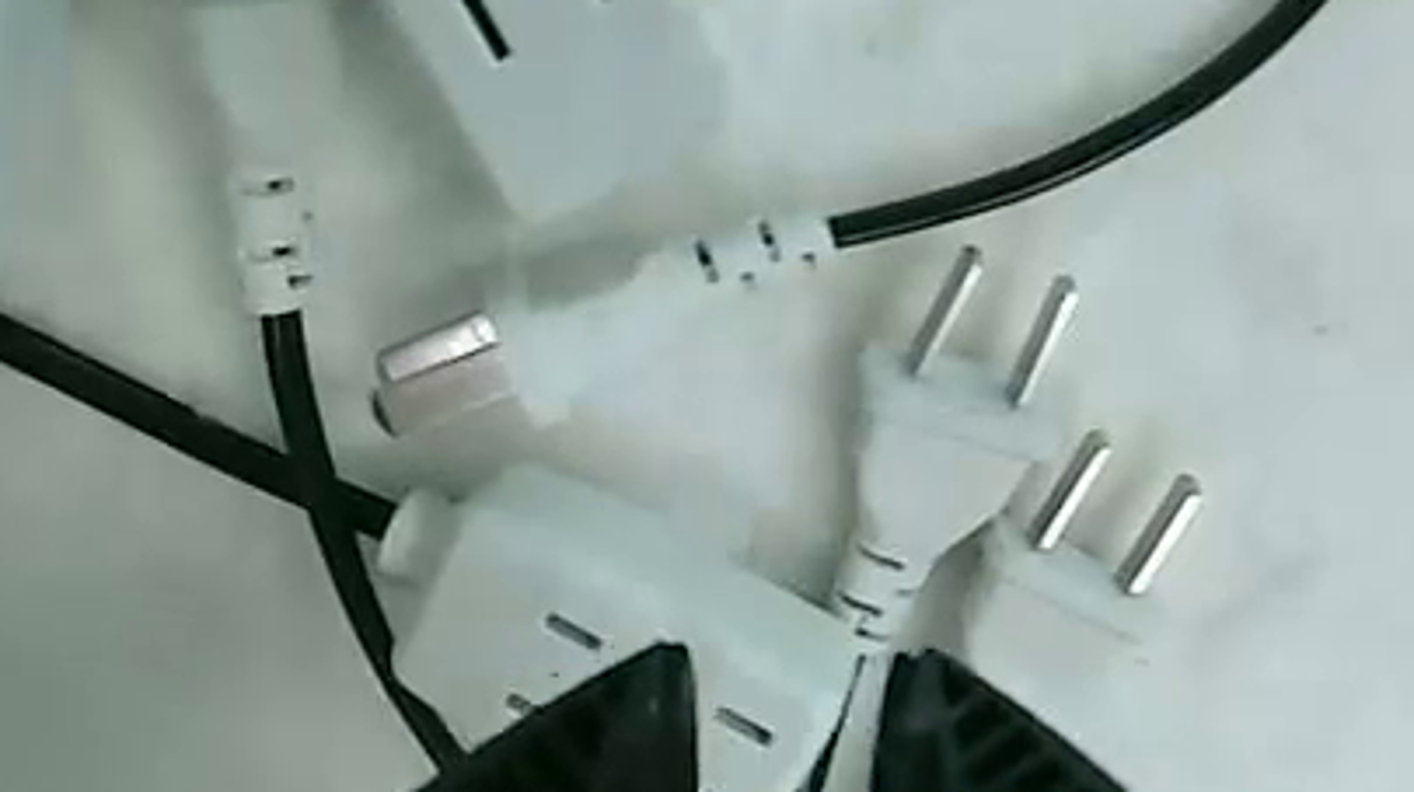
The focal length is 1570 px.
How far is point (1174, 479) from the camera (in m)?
0.193
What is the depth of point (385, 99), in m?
0.178
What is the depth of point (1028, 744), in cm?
11.8
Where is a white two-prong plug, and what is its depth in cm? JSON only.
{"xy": [260, 5], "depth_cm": 15.6}
